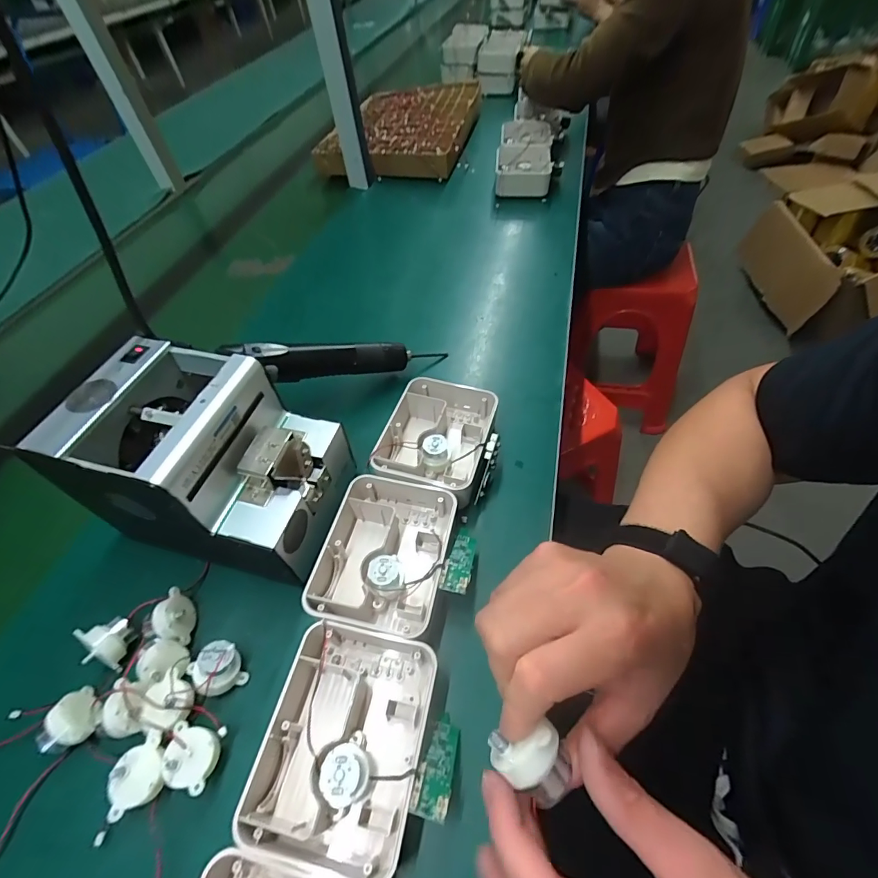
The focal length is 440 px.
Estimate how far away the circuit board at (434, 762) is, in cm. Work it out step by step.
Opposite edges: (447, 714), (423, 819)
Real size ~ 7.0 cm
Apparent size = sqrt((447 - 423)**2 + (819 - 714)**2) = 108 px
Distance = focal length * real size / apparent size = 440 * 7.0 / 108 = 28.5 cm
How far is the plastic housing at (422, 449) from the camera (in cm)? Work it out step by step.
Opposite edges: (387, 422), (494, 467)
Real size ~ 11.8 cm
Apparent size = sqrt((494 - 387)**2 + (467 - 422)**2) = 116 px
Distance = focal length * real size / apparent size = 440 * 11.8 / 116 = 44.8 cm
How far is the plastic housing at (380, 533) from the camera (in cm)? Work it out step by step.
Opposite edges: (394, 479), (364, 628)
Real size ~ 13.0 cm
Apparent size = sqrt((394 - 364)**2 + (628 - 479)**2) = 152 px
Distance = focal length * real size / apparent size = 440 * 13.0 / 152 = 37.6 cm
